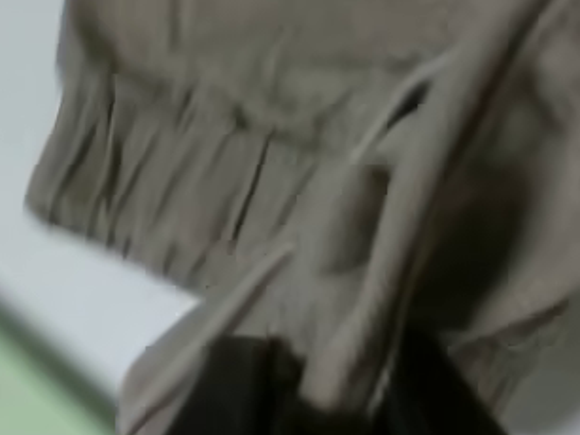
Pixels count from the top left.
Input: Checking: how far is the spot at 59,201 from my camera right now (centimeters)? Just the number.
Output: 37.6
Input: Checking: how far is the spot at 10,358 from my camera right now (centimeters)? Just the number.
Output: 37.8
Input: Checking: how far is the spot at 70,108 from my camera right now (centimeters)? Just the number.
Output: 37.6
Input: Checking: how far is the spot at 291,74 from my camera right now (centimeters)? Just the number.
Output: 33.5
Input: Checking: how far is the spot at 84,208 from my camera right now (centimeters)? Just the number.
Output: 37.1
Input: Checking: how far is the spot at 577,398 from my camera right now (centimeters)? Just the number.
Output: 28.9
